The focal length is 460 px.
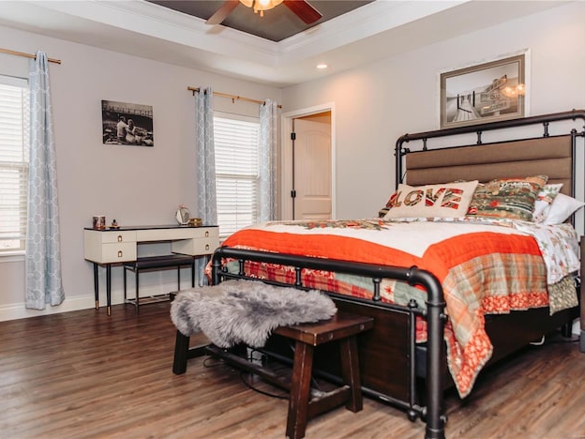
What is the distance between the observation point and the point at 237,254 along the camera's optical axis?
286 cm

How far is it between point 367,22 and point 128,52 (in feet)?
7.65

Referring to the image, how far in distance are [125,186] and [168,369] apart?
246 centimetres

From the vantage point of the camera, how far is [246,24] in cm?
455

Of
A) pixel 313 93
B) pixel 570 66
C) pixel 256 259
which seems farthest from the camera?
pixel 313 93

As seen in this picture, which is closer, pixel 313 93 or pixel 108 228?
pixel 108 228

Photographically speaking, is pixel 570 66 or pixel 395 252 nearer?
pixel 395 252

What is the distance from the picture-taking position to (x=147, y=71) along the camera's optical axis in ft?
15.7

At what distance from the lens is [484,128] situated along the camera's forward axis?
3.97 m

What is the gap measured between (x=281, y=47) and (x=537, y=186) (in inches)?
119

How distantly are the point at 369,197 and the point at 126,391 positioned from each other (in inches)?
131

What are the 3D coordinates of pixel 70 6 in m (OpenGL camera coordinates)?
(-1.76, 1.70, -3.66)

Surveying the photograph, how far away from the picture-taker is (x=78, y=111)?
4.34 m

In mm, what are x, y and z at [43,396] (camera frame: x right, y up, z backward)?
(-1263, -897, -2332)

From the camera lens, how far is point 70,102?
4.29 m

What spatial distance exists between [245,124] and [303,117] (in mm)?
849

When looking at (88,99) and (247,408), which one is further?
(88,99)

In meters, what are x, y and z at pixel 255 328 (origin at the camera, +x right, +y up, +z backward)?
(-0.16, -0.48, -2.01)

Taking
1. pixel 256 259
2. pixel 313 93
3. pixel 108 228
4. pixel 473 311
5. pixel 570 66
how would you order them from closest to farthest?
pixel 473 311, pixel 256 259, pixel 570 66, pixel 108 228, pixel 313 93

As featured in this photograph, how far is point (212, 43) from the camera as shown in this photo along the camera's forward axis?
457 cm

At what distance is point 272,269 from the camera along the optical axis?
278 cm

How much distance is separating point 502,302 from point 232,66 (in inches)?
151

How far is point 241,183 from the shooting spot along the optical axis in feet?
18.4
